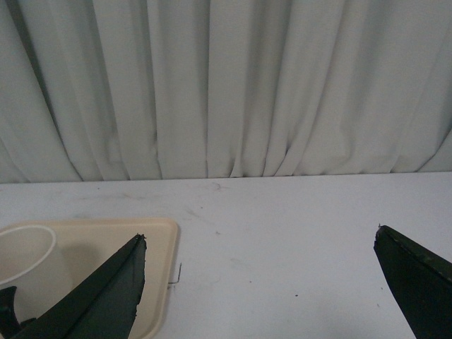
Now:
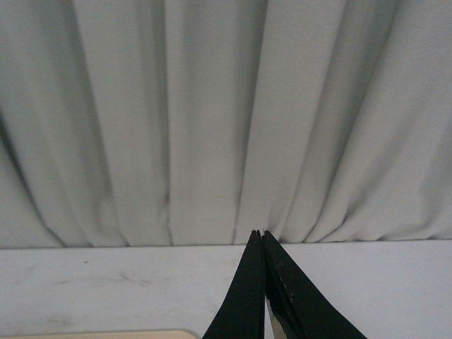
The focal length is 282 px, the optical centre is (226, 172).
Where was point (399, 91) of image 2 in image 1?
[302, 48]
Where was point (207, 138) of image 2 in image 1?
[180, 86]
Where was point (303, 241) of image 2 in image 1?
[261, 175]
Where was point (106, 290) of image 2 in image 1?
[113, 202]
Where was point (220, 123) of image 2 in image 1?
[187, 75]
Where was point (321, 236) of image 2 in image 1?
[274, 169]
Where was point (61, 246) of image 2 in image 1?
[79, 180]
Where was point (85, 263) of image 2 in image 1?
[98, 189]
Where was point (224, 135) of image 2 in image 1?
[191, 84]
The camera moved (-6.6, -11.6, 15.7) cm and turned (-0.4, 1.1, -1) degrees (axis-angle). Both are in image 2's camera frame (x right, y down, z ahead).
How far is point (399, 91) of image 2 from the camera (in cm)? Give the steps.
Same point in image 1: (302, 48)
Lens distortion: small
Without the rotation = (302, 48) rotated by (0.4, -1.1, 1) degrees = (299, 48)
Parallax in x = 299 - 399 = -100 px
Pixels from centre = 299 - 226 = 73 px
Depth = (focal length * move right - pixels from centre * move ahead) / parallax = (282 * (-6.6) - 73 * 15.7) / (-100) = (-1861.2 - 1146.1) / (-100) = -3007.3 / (-100) = 30.1 cm
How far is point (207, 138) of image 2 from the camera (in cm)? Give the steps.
Same point in image 1: (180, 86)
Lens distortion: small
Without the rotation = (180, 86) rotated by (0.4, -1.1, 1) degrees = (176, 83)
Parallax in y = 83 - 138 = -55 px
Pixels from centre = 83 - 172 = -89 px
Depth = (focal length * move down - pixels from centre * move ahead) / parallax = (282 * (-11.6) - (-89) * 15.7) / (-55) = (-3271.2 - (-1397.3)) / (-55) = -1873.9 / (-55) = 34.1 cm
